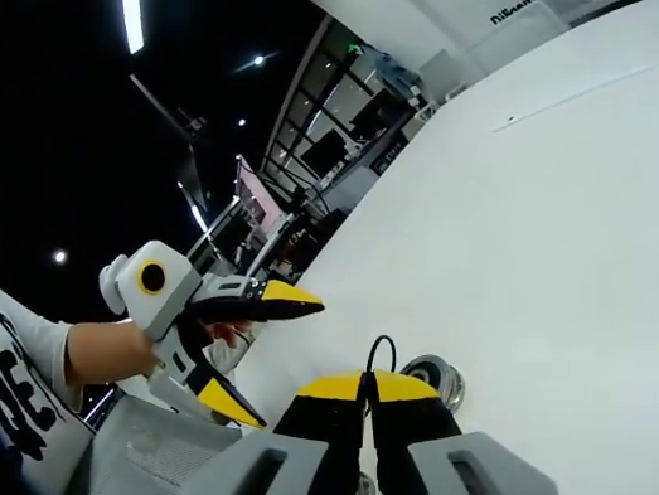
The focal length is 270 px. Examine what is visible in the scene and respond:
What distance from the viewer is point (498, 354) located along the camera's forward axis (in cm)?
12.0

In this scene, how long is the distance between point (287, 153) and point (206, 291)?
15.974 ft

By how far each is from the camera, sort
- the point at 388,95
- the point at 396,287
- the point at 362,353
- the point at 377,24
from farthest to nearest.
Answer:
the point at 388,95
the point at 377,24
the point at 396,287
the point at 362,353

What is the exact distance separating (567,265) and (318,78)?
3.94 metres

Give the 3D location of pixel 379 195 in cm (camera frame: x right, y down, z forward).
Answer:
(12.0, -12.5, 62.7)

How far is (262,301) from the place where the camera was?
0.20 metres

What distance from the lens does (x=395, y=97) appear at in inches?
82.81

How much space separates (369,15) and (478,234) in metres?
2.58

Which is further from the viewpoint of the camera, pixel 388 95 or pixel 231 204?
pixel 231 204

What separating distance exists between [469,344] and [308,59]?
389.4 centimetres

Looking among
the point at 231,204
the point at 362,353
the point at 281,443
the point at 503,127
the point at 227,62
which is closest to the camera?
the point at 281,443

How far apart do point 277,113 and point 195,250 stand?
9.260 feet

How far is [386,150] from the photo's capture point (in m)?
2.02

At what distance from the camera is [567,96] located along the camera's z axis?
20.5 cm

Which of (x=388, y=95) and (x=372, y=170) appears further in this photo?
(x=388, y=95)

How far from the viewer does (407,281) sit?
0.26 m

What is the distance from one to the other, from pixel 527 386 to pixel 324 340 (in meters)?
0.25

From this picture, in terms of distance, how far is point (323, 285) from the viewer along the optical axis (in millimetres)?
484

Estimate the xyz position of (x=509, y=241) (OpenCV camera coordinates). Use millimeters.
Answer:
(138, -5, 173)

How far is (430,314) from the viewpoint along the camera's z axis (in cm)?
19.8

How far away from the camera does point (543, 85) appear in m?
0.28

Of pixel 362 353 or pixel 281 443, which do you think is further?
pixel 362 353

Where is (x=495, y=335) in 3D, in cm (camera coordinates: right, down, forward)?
(9.8, 5.4, 13.1)
